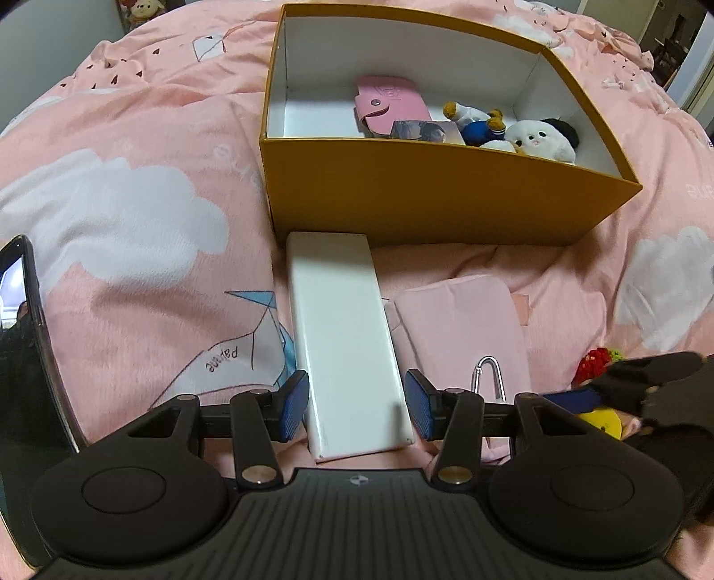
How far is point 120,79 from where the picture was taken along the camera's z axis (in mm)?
286

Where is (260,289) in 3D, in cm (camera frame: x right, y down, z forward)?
(-5.6, -0.6, 18.4)

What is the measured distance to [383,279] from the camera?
0.245m

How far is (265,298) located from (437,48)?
32.2 cm

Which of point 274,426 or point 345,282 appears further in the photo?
point 345,282

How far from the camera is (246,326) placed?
0.171 meters

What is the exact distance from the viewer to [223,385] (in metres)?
0.144

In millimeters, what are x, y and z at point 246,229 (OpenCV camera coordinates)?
(-67, -42, 188)

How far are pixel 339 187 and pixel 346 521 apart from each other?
180mm

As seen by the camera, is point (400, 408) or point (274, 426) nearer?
point (274, 426)

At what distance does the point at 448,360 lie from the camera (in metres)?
0.193

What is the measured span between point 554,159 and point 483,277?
0.149m

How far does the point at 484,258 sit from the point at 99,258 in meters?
0.270

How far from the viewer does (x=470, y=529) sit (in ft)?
0.149

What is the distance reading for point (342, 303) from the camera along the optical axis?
211 mm

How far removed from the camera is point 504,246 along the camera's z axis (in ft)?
0.891

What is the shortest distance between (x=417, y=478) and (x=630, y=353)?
0.289 metres

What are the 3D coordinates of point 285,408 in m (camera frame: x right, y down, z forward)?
(-0.024, 0.035, 0.102)

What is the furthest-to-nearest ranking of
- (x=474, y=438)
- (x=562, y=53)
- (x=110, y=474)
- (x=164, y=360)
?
(x=562, y=53) > (x=164, y=360) > (x=474, y=438) > (x=110, y=474)

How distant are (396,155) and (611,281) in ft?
0.781

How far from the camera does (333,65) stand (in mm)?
298

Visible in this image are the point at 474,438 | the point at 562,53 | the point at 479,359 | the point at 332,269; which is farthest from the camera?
the point at 562,53

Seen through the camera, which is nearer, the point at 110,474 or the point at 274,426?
the point at 110,474
